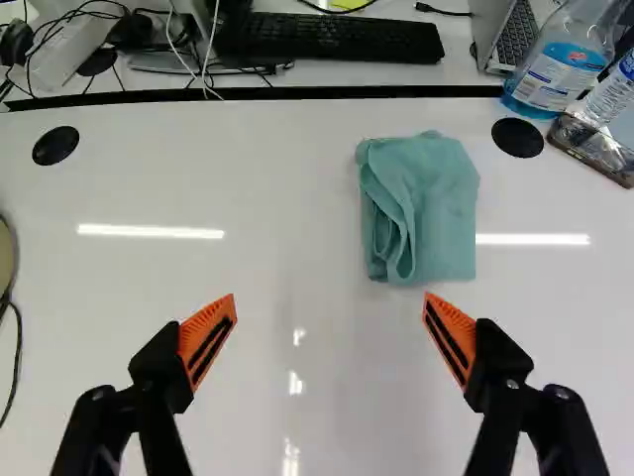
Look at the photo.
- Euclidean distance the folded green towel at column 421, row 210 to the point at column 82, row 359 (meters): 0.49
- the folded green towel at column 421, row 210 vs the point at column 562, row 111 nearer: folded green towel at column 421, row 210
- camera range to the point at column 324, row 149 (meters): 0.41
